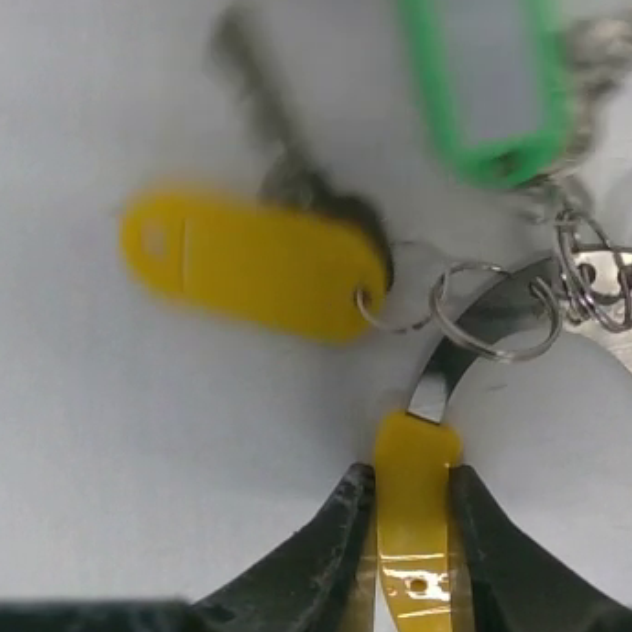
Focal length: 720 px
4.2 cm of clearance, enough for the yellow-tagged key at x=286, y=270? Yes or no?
yes
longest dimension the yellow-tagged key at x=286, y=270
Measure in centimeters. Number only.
4.9
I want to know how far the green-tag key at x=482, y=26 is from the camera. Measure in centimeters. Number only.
11.3
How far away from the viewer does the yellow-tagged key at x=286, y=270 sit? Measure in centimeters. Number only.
13.0
